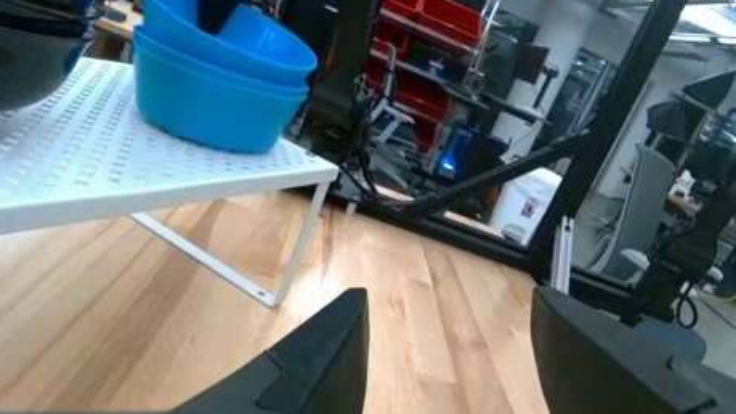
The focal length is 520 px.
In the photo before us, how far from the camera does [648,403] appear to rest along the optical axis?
6.2 cm

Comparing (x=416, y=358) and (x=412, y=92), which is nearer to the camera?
(x=416, y=358)

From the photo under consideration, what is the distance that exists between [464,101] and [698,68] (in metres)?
2.479

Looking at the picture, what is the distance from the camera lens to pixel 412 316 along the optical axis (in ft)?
1.758

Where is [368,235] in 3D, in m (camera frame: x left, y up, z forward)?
(-0.001, -0.038, 0.706)

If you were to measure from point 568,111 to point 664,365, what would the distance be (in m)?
4.318

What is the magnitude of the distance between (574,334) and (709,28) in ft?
17.280

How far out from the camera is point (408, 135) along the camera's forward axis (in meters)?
3.542

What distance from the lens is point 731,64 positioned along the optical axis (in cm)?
420.2

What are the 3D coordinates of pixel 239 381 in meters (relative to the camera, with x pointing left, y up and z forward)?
(0.016, -0.022, 0.067)

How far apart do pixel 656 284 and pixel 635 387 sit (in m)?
0.913

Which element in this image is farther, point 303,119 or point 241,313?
point 303,119

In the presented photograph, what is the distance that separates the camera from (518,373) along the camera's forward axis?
50.9 centimetres

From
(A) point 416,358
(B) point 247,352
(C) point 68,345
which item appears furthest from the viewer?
(A) point 416,358

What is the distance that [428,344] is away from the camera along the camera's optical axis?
0.498 metres

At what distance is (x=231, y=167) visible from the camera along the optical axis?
0.331m

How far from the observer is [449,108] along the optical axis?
3465mm

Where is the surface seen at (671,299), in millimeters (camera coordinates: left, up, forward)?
(-519, -158, 844)

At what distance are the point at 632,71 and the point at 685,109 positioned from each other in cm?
382.1

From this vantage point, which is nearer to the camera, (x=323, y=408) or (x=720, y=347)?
(x=323, y=408)

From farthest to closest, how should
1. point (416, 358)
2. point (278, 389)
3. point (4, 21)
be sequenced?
point (416, 358)
point (4, 21)
point (278, 389)

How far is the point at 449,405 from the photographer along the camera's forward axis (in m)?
0.419

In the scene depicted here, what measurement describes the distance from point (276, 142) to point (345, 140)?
13.31 inches
